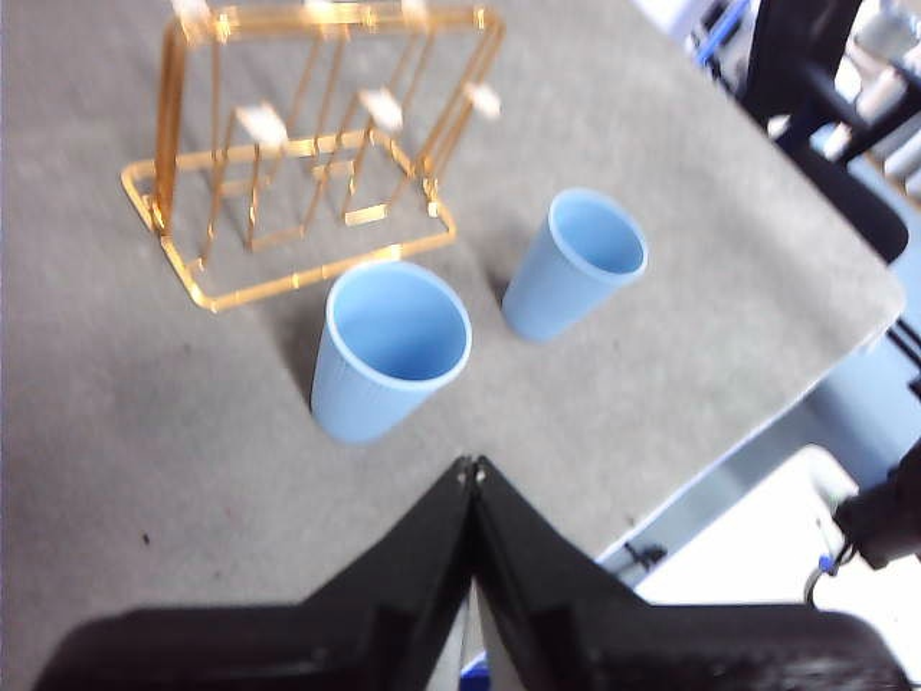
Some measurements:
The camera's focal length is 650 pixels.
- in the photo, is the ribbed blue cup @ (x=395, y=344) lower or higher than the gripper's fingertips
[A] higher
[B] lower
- A
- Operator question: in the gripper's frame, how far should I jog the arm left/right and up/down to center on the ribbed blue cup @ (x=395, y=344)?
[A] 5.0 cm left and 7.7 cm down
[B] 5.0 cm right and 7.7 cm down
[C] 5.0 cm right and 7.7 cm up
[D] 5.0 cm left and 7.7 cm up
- A
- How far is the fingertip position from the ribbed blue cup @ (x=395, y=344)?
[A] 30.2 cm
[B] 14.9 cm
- A
